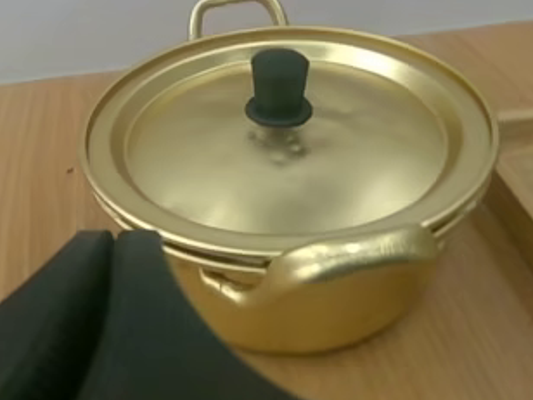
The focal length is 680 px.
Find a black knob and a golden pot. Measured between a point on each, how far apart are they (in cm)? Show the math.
Black knob: at (277, 104), depth ≈ 27.6 cm
Golden pot: at (303, 161), depth ≈ 25.8 cm
Difference in the image plane ≈ 2.4 cm
Depth difference = 27.6 - 25.8 = 1.8 cm
Straight-line distance = √(difference in the image plane² + depth difference²) = √(2.4² + 1.8²) = 3.0 cm
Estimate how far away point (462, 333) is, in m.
0.275
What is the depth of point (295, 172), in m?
0.255
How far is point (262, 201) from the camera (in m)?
0.245
